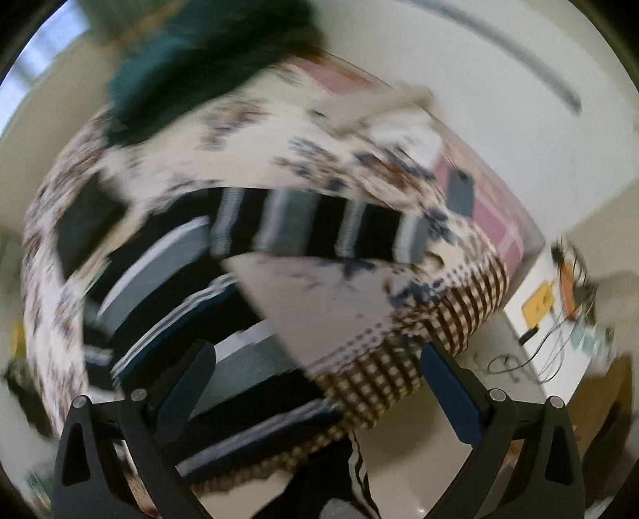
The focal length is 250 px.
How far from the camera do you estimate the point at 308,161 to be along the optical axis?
49.6 centimetres

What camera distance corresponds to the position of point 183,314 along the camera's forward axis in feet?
1.386

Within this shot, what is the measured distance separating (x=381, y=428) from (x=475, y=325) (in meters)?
0.597

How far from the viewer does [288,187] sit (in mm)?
483

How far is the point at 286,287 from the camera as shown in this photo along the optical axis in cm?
42.7

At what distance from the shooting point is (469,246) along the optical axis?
0.422 m

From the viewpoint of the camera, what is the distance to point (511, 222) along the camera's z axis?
0.428m

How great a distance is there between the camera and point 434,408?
29.71 inches

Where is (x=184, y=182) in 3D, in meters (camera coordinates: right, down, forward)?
(-0.325, -0.217, 0.514)

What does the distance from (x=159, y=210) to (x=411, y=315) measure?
60.3cm

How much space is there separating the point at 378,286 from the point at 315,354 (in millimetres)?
156

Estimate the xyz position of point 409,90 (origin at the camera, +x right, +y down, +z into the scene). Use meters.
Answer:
(0.231, -0.454, 0.462)

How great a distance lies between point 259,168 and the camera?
0.501 m

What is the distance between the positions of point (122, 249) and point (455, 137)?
908 millimetres

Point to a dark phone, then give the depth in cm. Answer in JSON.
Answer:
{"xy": [459, 192], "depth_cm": 45.2}
